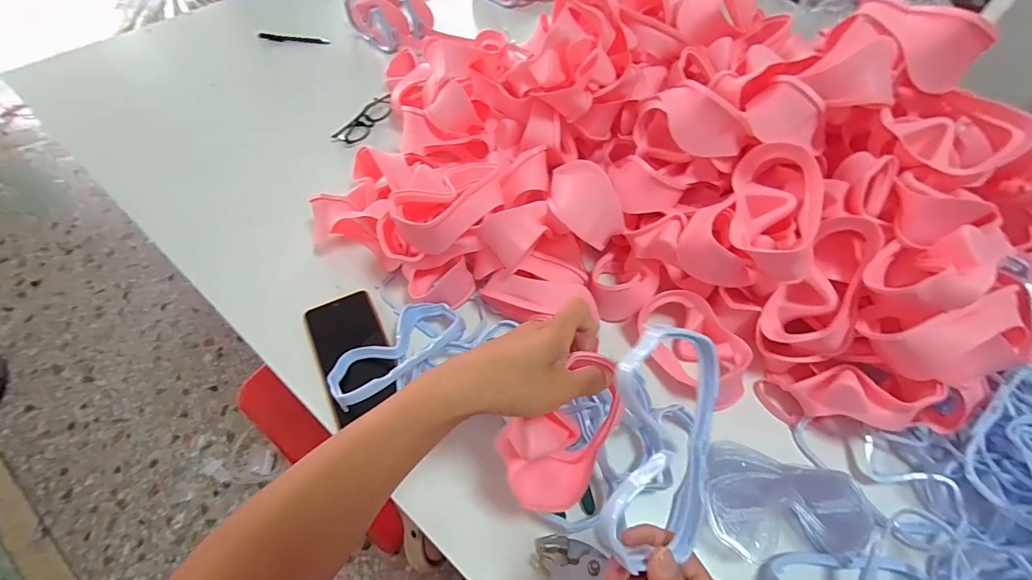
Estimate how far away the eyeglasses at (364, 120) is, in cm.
74.7
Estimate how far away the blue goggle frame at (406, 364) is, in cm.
47.0
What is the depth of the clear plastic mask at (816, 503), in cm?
40.5
